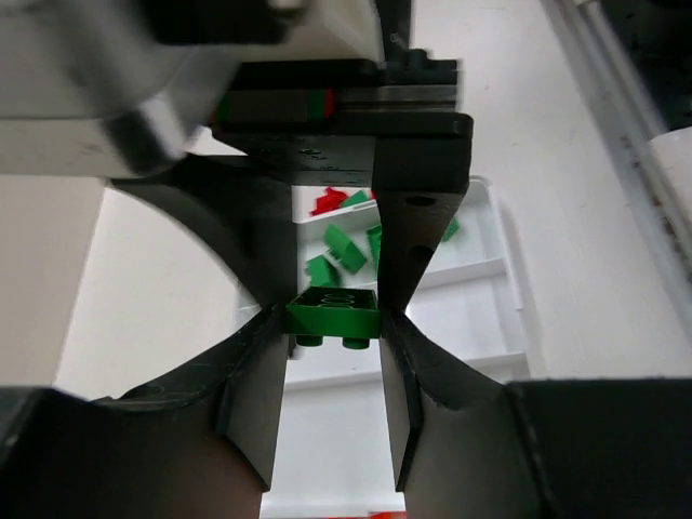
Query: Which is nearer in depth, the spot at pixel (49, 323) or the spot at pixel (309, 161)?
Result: The spot at pixel (309, 161)
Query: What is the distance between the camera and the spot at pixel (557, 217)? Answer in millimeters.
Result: ~385mm
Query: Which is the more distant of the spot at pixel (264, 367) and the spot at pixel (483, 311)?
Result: The spot at pixel (483, 311)
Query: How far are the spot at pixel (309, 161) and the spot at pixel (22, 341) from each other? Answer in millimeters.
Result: ~578mm
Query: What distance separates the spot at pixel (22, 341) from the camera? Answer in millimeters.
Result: ~525mm
